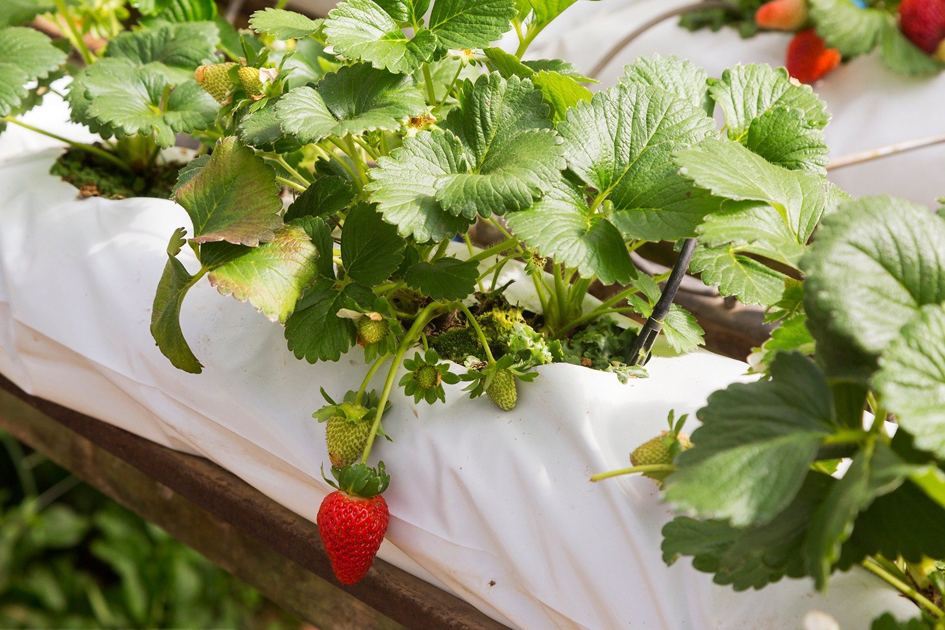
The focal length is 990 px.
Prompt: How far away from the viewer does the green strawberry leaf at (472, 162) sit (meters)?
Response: Approx. 0.482 meters.

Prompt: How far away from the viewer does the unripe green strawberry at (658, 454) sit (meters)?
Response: Approx. 0.453 meters.

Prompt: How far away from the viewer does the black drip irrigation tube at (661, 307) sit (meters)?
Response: Approx. 0.502 meters.

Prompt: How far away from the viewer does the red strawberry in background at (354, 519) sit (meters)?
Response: Approx. 0.478 meters.

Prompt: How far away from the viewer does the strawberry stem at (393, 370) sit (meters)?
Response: Approx. 0.503 meters.

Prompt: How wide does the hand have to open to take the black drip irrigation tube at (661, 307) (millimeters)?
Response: Approx. 7 millimeters.

